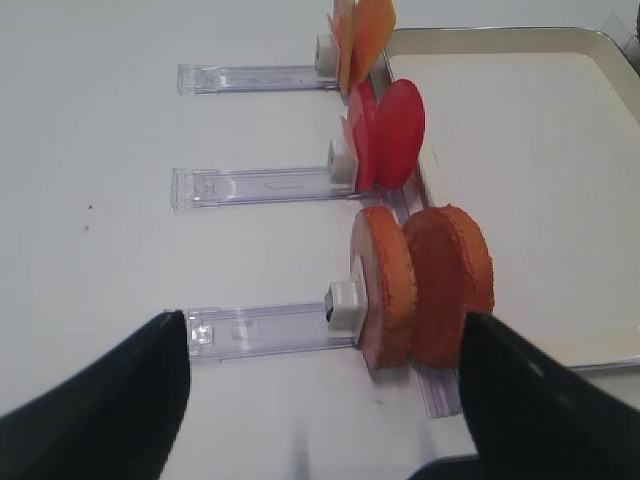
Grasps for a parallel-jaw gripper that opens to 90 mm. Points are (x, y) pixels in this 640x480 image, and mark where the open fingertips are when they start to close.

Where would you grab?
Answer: [[333, 280], [436, 286]]

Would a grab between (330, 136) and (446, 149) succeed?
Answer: Yes

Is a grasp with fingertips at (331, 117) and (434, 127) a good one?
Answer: Yes

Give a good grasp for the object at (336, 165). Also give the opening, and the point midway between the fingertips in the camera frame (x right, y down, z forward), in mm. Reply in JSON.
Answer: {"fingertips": [[337, 121], [435, 139]], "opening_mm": 75, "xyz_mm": [49, -66, 370]}

